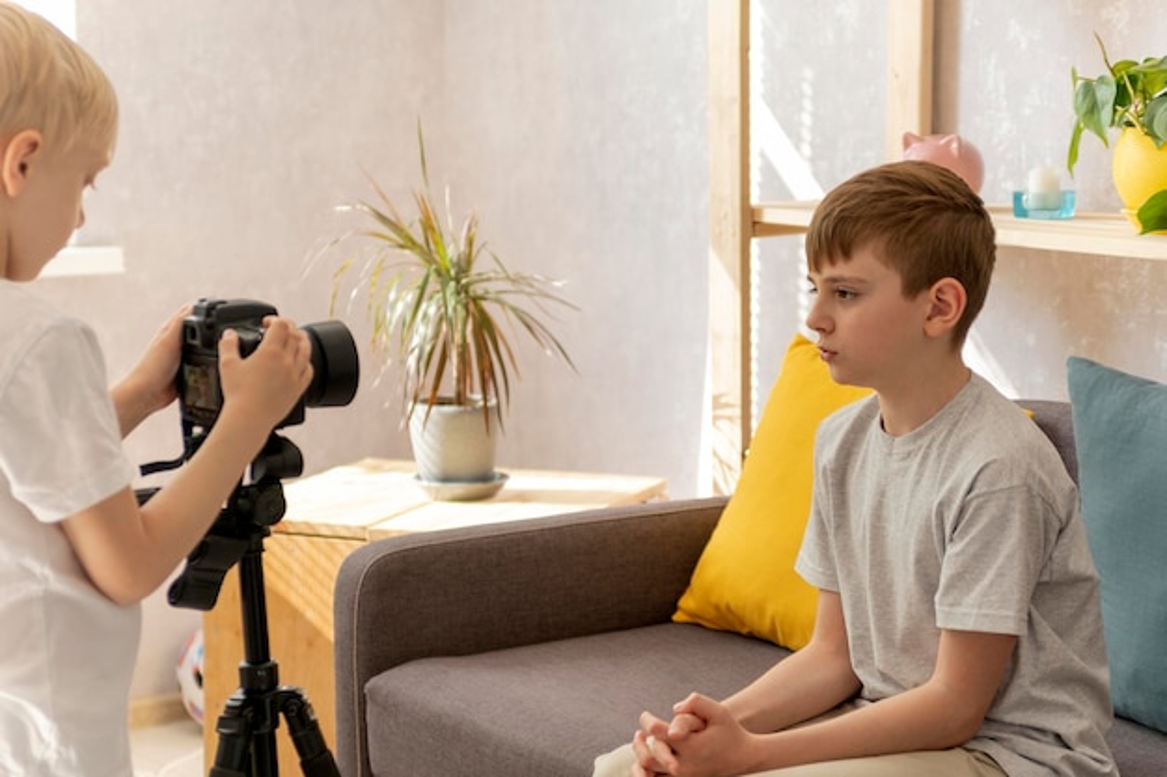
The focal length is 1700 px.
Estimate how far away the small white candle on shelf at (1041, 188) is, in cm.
227.3
